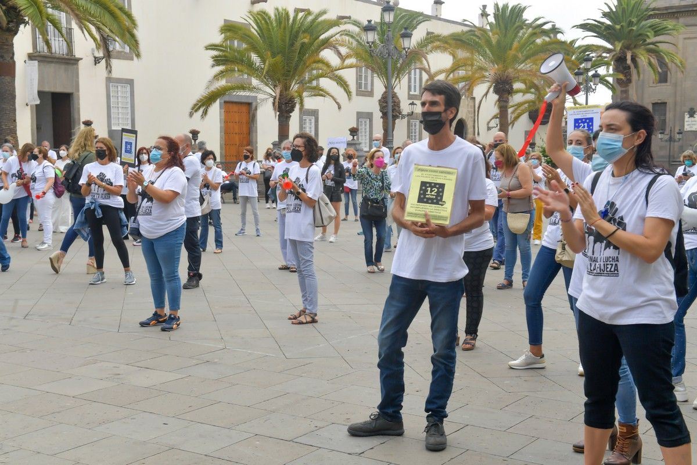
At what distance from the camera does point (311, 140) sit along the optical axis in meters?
8.07

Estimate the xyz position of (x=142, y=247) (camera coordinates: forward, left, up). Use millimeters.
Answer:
(7262, 1915, -138)

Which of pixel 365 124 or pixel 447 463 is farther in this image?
pixel 365 124

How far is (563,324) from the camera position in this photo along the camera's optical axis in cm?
773

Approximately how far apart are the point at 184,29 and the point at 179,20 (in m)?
0.44

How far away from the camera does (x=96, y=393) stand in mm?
5215

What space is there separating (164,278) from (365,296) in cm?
280

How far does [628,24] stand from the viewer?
37531 millimetres

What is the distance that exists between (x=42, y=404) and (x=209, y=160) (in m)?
8.69

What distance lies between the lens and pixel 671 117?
50156 mm

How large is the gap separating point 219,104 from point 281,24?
7.02m

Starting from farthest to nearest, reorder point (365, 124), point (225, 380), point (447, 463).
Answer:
point (365, 124) → point (225, 380) → point (447, 463)

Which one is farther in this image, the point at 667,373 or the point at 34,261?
the point at 34,261

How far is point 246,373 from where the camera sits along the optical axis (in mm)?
5781

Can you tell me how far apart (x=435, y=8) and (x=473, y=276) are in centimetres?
4638

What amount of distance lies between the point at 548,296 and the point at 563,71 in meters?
5.75

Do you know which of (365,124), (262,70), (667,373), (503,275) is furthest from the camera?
(365,124)

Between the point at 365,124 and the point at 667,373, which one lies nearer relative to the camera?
the point at 667,373

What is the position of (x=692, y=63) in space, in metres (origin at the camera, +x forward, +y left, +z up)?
(49.50, -21.78, 10.70)

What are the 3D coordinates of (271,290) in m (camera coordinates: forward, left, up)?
(9.65, 0.95, -0.71)

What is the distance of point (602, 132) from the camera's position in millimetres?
3504

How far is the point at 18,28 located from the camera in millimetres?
17656

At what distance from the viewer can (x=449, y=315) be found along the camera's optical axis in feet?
14.2
